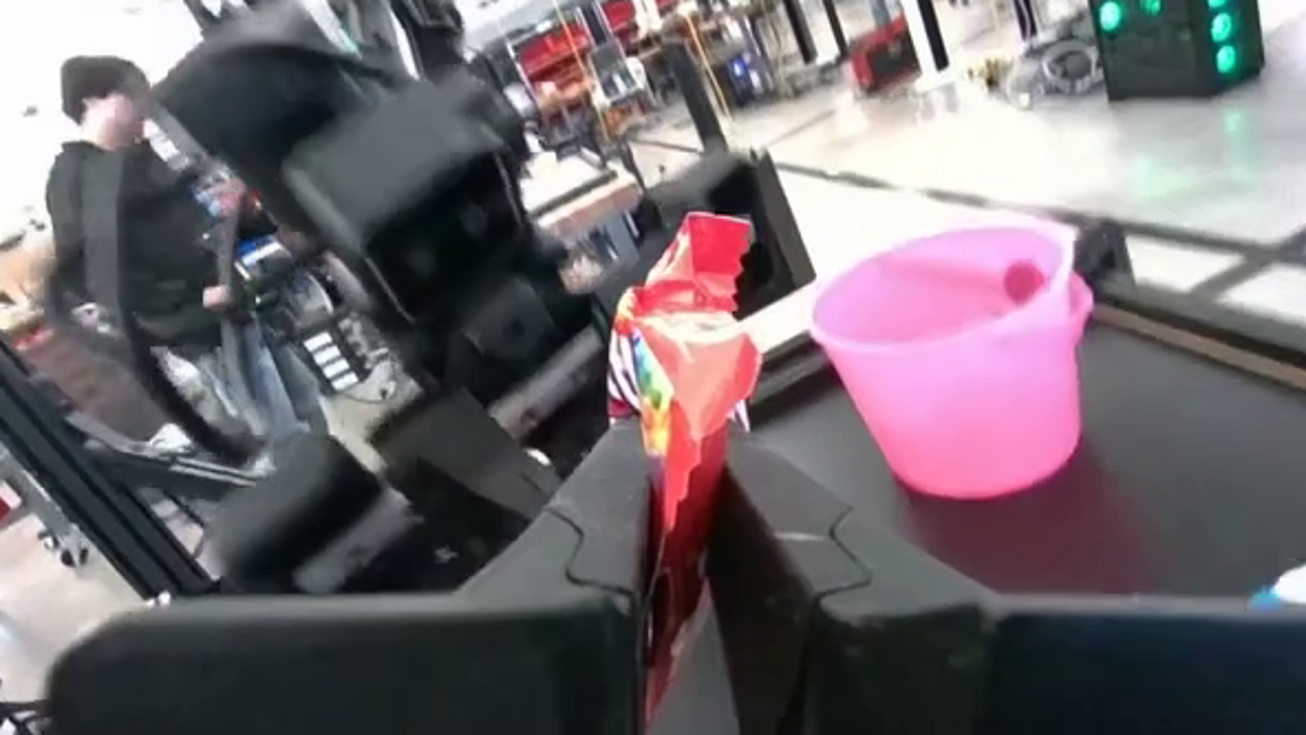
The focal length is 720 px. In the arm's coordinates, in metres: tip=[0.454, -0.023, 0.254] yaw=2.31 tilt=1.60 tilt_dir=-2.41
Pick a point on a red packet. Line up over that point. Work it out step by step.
Red packet: at (680, 391)
Going straight down, the gripper lands: below the picture
Offset right in the picture ≈ 0.007 m
Offset up in the picture ≈ -0.020 m, after correcting for the viewing angle (in raw pixels, the point is above the landing spot)
Picture right, in the arm's axes = (cos(yaw), sin(yaw)) = (cos(2.31), sin(2.31)) = (-0.674, 0.739)
Picture up, in the arm's axes = (-sin(yaw), cos(yaw)) = (-0.739, -0.674)
Move = offset right · picture right + offset up · picture up = 0.007 · (-0.674, 0.739) + (-0.020) · (-0.739, -0.674) = (0.010, 0.019) m
Goal = tip + move = (0.454, -0.023) + (0.010, 0.019) = (0.464, -0.004) m
Length of the move = √(0.010² + 0.019²) = 0.021 m
Lined up before the move (within 0.02 m)? 0.021 ≥ 0.02, so no
